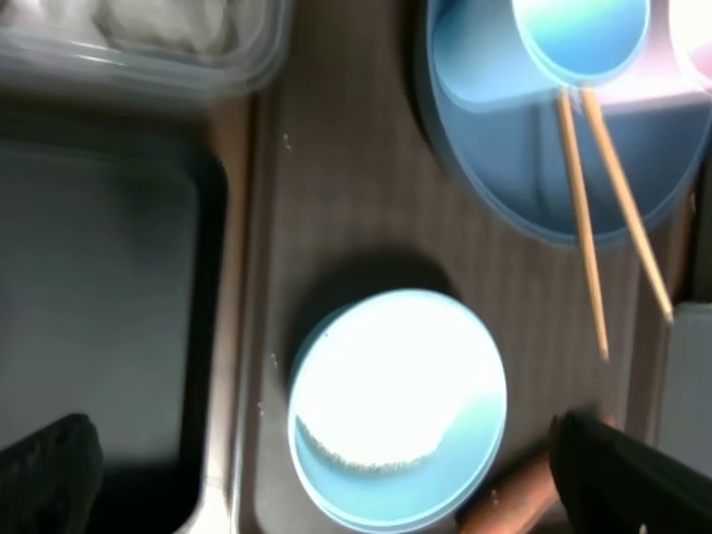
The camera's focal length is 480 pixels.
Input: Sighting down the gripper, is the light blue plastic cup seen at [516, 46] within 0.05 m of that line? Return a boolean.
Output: false
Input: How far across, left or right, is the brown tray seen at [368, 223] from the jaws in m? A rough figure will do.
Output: right 0.03
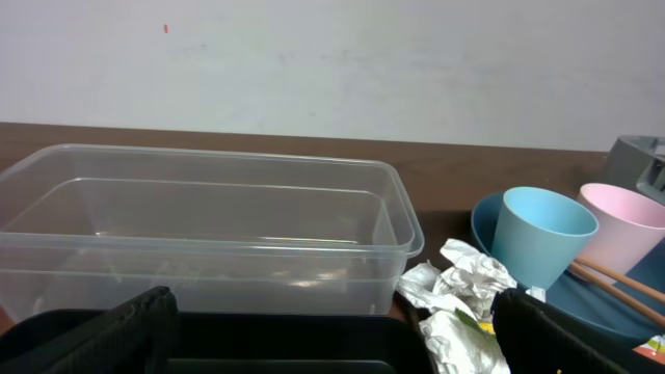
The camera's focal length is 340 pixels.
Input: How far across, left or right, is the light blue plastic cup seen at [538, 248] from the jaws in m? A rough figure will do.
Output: right 0.17
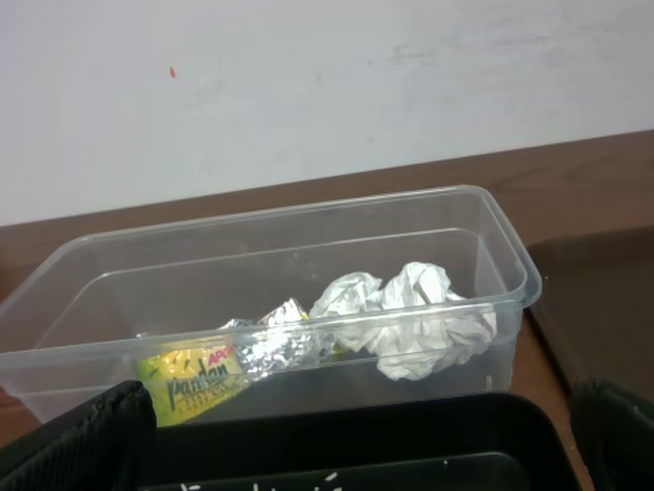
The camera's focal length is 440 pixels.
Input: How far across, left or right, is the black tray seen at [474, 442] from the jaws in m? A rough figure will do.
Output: right 0.07
